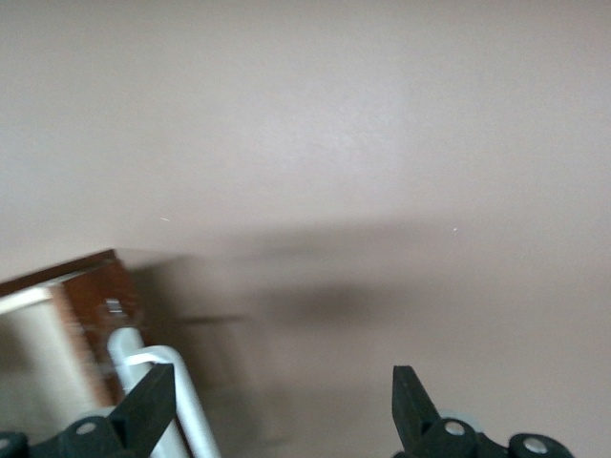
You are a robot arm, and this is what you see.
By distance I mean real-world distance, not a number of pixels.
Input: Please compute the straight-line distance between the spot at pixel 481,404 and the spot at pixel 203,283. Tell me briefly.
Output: Looks like 37.5 cm.
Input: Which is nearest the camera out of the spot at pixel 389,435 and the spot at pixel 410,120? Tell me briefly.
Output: The spot at pixel 410,120 is nearer the lens.
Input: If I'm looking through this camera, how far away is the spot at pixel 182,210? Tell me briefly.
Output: The spot at pixel 182,210 sits about 43.2 cm away.
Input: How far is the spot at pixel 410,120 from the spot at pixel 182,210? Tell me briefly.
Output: Roughly 27.6 cm.
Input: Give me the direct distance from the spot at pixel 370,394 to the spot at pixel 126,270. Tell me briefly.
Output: Just about 33.9 cm.
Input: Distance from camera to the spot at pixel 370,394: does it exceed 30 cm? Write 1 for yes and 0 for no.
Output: 1
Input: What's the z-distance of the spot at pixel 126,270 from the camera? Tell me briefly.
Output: It's 44.8 cm away.
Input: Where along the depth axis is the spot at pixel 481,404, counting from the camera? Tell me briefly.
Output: 45.9 cm or so.
